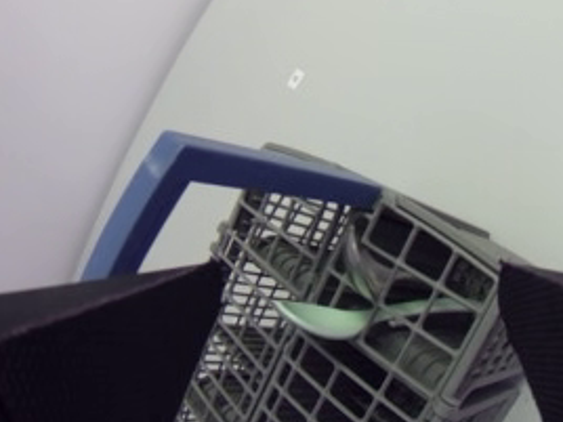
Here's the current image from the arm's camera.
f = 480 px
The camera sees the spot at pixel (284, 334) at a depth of 0.205 metres.
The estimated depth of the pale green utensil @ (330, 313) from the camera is 0.172 metres.
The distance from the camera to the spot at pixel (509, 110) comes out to 0.270 metres.
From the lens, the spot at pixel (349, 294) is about 0.185 metres away.
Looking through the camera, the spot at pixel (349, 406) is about 0.179 metres away.
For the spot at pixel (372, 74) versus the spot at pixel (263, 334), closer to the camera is the spot at pixel (263, 334).
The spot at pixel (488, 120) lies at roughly 0.280 metres from the camera.
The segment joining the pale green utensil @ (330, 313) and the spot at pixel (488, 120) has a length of 0.184 metres.
